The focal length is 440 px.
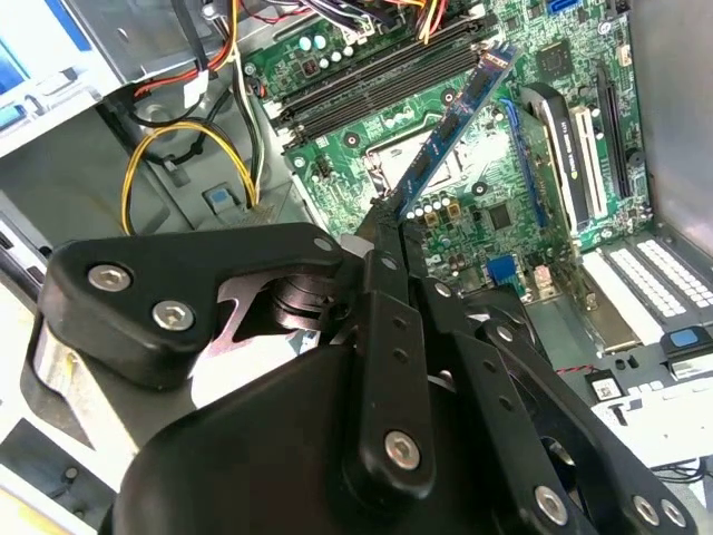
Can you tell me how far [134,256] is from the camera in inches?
3.19

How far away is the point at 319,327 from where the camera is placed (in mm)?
113

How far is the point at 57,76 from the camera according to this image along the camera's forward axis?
0.17 metres

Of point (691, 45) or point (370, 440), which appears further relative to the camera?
point (691, 45)

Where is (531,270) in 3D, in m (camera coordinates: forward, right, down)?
(0.361, 0.145, 0.004)

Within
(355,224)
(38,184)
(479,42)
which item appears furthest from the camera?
(355,224)

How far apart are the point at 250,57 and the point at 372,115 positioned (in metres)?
0.09

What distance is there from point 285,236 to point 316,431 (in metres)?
0.05

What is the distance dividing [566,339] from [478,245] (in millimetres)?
103

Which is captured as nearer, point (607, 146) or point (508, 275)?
point (607, 146)

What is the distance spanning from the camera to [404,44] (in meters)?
0.28

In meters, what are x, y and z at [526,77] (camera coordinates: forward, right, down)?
(0.299, 0.117, -0.128)

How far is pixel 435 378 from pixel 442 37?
0.843ft

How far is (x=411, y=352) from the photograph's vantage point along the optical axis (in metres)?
0.09

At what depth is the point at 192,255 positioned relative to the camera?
0.290ft

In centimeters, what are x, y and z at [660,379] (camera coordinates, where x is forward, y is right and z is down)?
(25.2, 17.6, 6.6)

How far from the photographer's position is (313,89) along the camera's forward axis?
29.1cm

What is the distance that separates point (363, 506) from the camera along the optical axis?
0.203 ft

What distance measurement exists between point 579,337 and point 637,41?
0.645ft

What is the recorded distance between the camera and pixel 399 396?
0.243ft

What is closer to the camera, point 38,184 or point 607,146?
point 38,184

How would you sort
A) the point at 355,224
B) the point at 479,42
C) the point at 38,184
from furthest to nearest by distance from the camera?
the point at 355,224 → the point at 479,42 → the point at 38,184

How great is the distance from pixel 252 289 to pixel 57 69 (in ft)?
0.44
